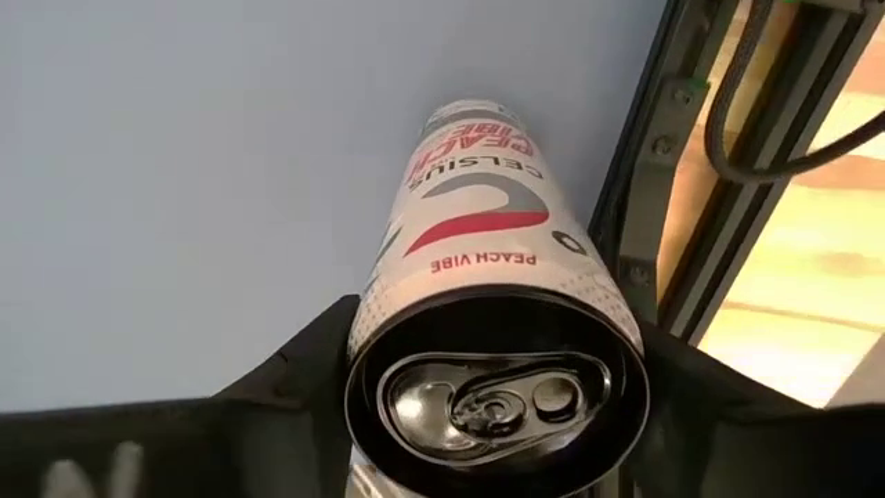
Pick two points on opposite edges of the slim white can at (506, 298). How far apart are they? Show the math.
Real size ≈ 4.8 cm
Endpoints: (361, 298), (624, 298)
Size in pixels = 624 − 361 = 263 px
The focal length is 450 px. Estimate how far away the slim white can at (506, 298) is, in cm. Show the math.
Depth = focal length × real size / size in pixels = 450 × 4.8 / 263 = 8.2 cm
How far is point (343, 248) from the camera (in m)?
0.228
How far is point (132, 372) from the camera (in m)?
0.292
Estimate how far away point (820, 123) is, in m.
0.182
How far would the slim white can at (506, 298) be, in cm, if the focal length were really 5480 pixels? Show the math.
Depth = focal length × real size / size in pixels = 5480 × 4.8 / 263 = 100.0 cm
